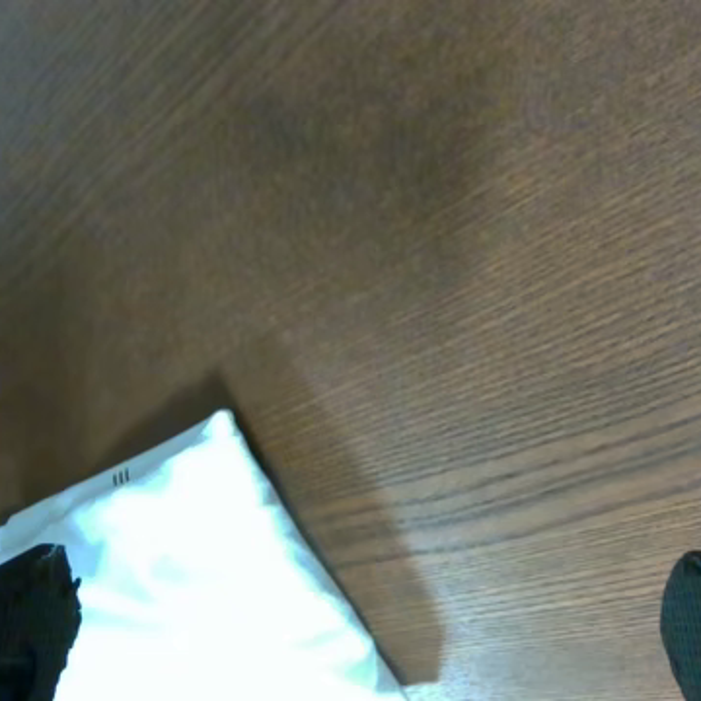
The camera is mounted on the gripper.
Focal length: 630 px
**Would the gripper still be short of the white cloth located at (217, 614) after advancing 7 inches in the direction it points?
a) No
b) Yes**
a

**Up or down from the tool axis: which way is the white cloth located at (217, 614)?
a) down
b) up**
a

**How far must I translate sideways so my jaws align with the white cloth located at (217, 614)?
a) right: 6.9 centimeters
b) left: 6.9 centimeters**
b

